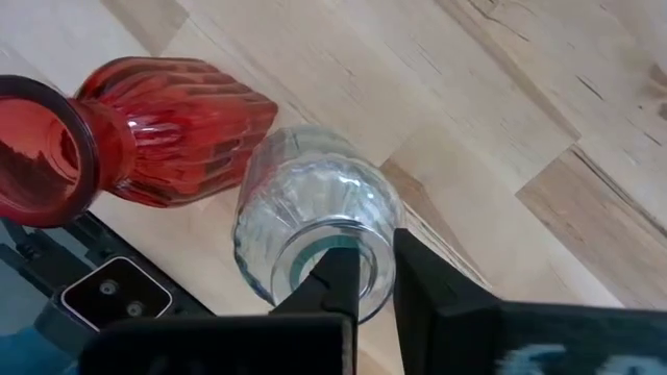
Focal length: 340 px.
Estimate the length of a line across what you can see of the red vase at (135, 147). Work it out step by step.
Physical size ≈ 5.1 cm
Opposite edges: (123, 59), (144, 203)
Apparent size = √((144 - 123)² + (203 - 59)²) = 146 px
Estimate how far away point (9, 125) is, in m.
0.082
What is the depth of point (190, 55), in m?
0.177
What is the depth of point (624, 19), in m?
0.157
